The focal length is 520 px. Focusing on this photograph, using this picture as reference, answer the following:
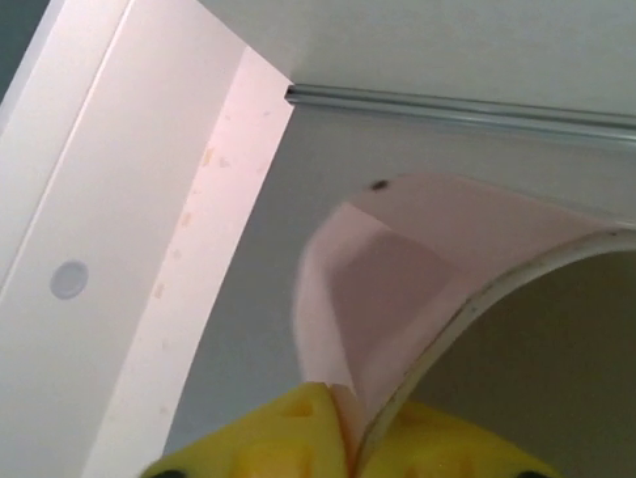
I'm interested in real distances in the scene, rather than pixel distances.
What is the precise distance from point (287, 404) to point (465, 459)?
29mm

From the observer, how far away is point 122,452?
1857 millimetres

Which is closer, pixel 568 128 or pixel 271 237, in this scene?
pixel 568 128

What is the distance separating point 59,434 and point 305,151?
142.5cm

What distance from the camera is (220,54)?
1.92 meters

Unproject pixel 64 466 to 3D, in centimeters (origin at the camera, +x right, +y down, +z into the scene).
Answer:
(-84.8, 76.4, 180.5)

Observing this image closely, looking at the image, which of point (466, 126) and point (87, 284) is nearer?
point (466, 126)

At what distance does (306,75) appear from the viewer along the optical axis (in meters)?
0.86

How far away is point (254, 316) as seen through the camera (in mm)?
853

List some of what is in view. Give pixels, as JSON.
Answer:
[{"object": "mug wall", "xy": [456, 241]}]

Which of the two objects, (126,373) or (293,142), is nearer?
(293,142)

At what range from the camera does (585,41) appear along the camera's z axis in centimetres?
55.1

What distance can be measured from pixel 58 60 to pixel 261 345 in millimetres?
1084

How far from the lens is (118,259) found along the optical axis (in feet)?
5.87

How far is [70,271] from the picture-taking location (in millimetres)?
1643

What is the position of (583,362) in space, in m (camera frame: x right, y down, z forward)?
(0.063, 0.029, 0.119)

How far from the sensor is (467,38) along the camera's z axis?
2.022 ft

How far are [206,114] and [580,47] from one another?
1.58m
